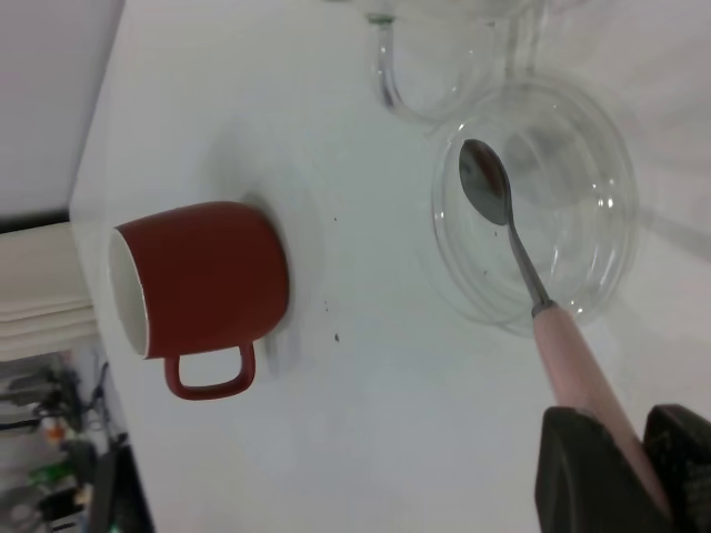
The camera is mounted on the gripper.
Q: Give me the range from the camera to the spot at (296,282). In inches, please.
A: 15.9 in
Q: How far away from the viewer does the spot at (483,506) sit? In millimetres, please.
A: 293 mm
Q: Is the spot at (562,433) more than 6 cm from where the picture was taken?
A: yes
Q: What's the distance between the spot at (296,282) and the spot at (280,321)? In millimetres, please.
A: 41 mm
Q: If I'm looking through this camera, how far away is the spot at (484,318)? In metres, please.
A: 0.269 m
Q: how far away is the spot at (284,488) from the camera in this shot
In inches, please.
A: 19.1 in
